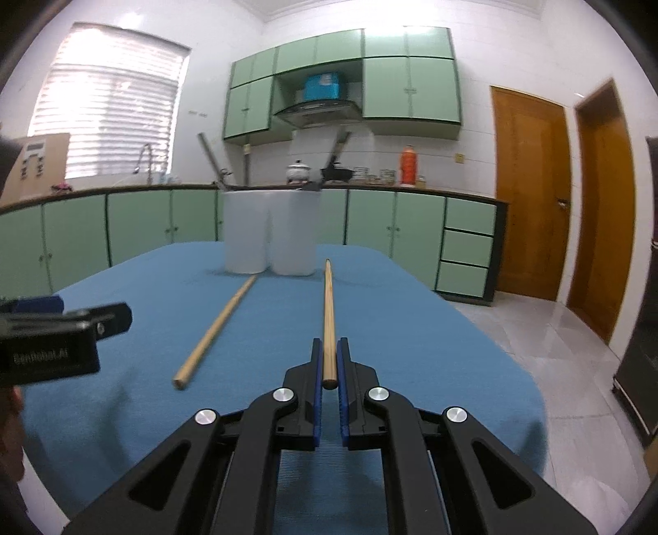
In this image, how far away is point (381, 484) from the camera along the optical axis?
79mm

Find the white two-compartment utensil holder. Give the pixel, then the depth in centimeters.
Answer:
(269, 233), 36.6 centimeters

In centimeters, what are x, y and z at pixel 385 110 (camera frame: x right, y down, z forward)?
(44.6, -133.7, 163.0)

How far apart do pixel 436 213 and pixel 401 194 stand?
0.935 feet

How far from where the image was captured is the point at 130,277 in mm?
314

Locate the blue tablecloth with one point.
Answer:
[432,329]

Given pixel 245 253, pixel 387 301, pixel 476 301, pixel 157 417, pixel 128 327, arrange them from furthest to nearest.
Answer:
pixel 476 301 → pixel 245 253 → pixel 387 301 → pixel 128 327 → pixel 157 417

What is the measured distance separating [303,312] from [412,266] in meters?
1.680

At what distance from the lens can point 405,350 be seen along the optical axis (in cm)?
18.3

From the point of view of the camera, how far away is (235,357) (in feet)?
0.530

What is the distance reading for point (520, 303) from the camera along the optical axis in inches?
68.23

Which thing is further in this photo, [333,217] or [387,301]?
[333,217]

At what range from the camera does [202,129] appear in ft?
6.545

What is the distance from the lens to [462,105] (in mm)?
1710

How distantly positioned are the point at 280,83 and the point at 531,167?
102.94 inches

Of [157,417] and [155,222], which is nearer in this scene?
[157,417]

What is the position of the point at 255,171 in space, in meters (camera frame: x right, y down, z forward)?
(-0.873, -1.295, 2.721)

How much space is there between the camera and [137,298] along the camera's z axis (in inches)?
9.40

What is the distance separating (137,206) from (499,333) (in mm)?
2327
